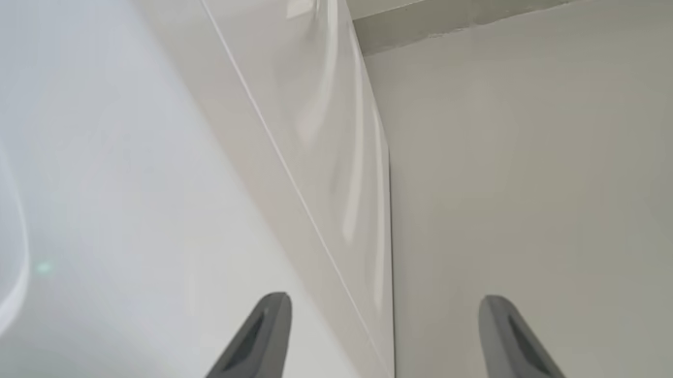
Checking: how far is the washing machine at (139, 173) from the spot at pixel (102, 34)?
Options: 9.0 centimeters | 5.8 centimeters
5.8 centimeters

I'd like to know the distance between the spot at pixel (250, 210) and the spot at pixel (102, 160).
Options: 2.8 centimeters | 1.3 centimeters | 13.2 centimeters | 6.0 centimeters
6.0 centimeters

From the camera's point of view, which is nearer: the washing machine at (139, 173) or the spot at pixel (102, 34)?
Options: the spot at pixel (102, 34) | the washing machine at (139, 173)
the spot at pixel (102, 34)

